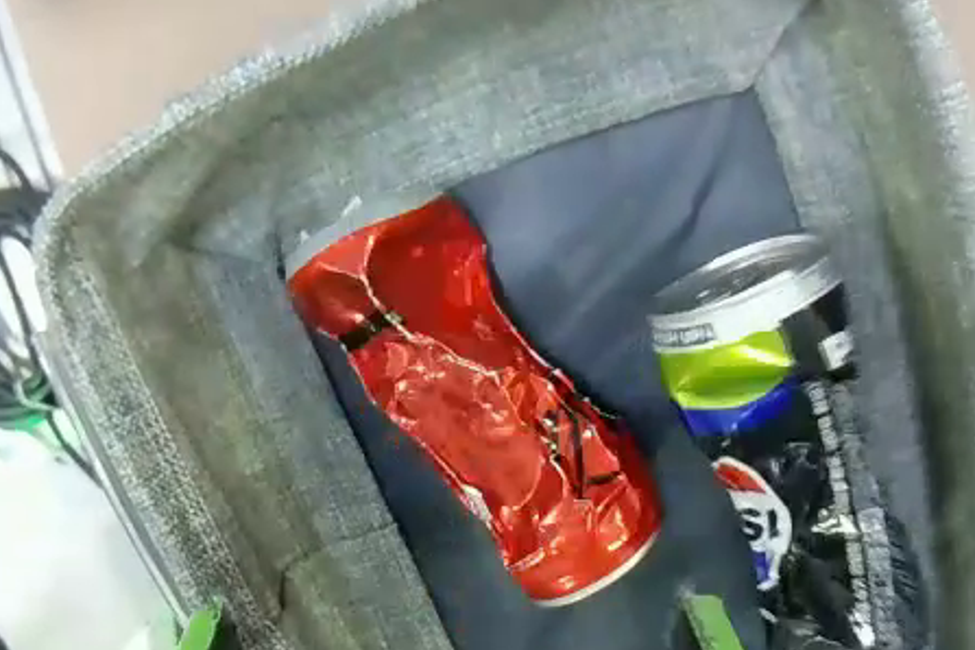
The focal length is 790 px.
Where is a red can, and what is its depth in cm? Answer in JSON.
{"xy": [548, 467], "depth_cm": 21.2}
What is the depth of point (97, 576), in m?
0.444
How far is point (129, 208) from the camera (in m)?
0.201
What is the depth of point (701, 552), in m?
0.254
